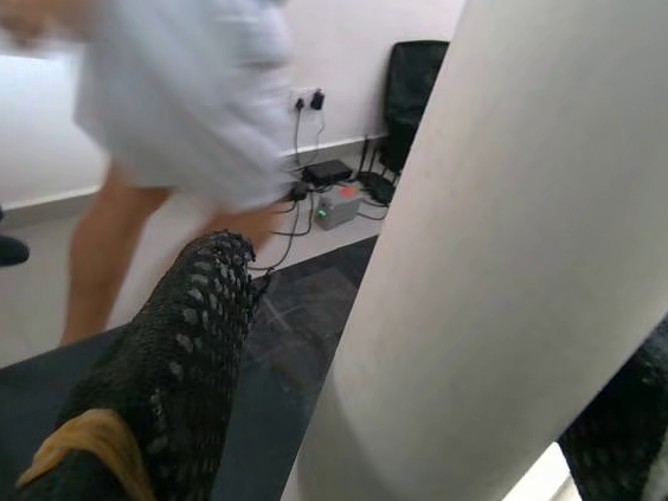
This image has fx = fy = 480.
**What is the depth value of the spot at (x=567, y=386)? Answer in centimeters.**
Its depth is about 6.0 centimeters.

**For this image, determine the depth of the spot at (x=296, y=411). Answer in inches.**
The depth is 10.5 inches.

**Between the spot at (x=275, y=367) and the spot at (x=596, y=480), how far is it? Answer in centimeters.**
Estimated: 23.5 centimeters.

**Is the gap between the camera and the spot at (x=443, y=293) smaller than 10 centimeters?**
yes

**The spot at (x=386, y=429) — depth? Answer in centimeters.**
It's roughly 6.5 centimeters from the lens.

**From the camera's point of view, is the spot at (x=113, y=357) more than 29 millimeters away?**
yes

